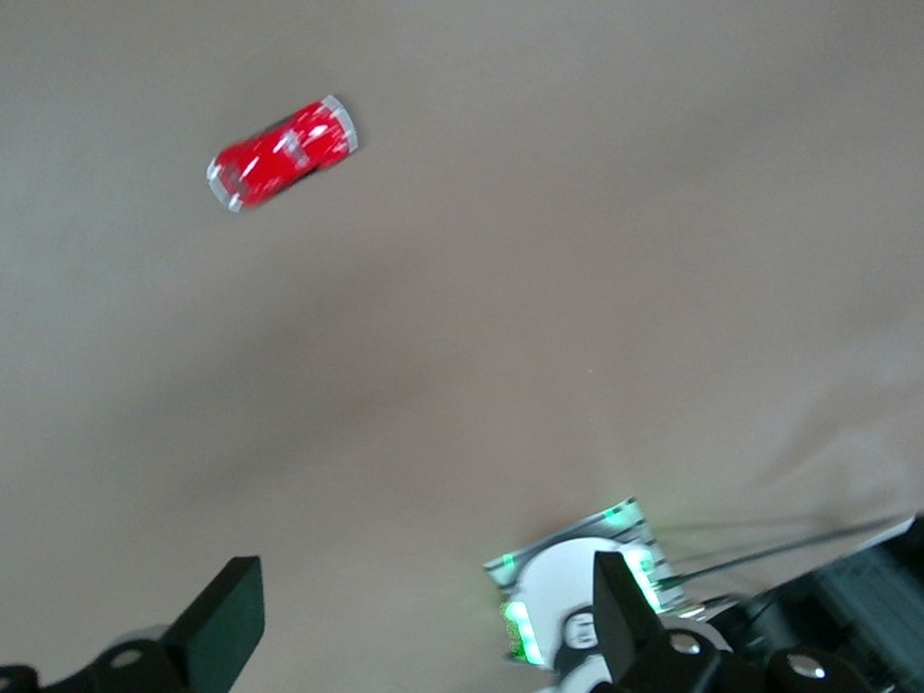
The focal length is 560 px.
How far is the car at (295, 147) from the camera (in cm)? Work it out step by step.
Actual size ≈ 12.8 cm
Edge pixels: (213, 191), (351, 118)
Size in pixels = √((351 − 213)² + (191 − 118)²) = 156 px
Distance = focal length × actual size ÷ size in pixels = 560 × 12.8 ÷ 156 = 45.9 cm
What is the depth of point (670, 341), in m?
0.564
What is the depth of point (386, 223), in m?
0.482
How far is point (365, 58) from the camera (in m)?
0.427
